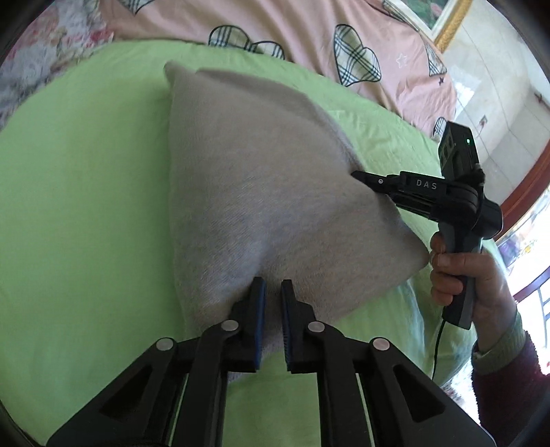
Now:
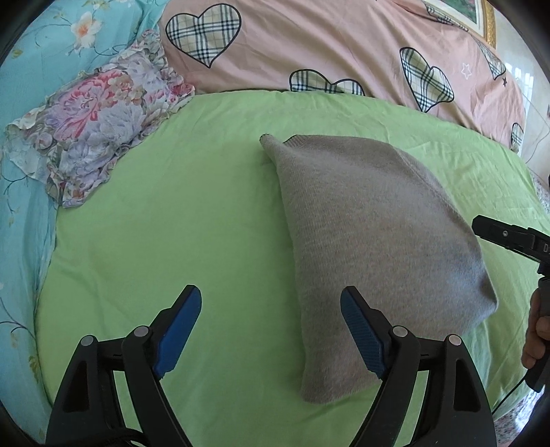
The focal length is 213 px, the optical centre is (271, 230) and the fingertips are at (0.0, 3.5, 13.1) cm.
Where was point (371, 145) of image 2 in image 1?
[283, 90]
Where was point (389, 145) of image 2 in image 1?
[304, 95]
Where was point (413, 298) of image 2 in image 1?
[314, 240]
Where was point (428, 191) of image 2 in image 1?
[339, 144]
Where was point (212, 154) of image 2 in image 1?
[105, 94]
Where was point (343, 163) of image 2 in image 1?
[249, 94]
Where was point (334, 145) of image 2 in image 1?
[242, 83]
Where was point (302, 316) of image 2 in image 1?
[175, 254]
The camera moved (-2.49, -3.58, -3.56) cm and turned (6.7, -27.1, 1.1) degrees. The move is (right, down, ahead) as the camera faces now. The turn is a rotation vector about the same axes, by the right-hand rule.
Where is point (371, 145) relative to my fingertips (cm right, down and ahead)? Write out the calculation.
Same point in image 1: (283, 90)
Lens distortion: too large to triangulate
Estimated depth ≈ 25.9 cm
Right of the camera ≈ 14.0 cm
Down from the camera ≈ -12.0 cm
Offset = (right, down, depth) − fingertips = (14.0, -12.0, 25.9) − (0.0, 3.5, 13.1) = (14.0, -15.5, 12.8) cm
Between the fingers? no
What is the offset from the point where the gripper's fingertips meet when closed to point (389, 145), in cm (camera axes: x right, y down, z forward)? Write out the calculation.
Same point in image 1: (304, 95)
Lens distortion: too large to triangulate
Estimated depth ≈ 25.1 cm
Right of the camera ≈ 16.9 cm
Down from the camera ≈ -12.1 cm
Offset = (right, down, depth) − fingertips = (16.9, -12.1, 25.1) − (0.0, 3.5, 13.1) = (16.9, -15.6, 12.0) cm
Between the fingers? no
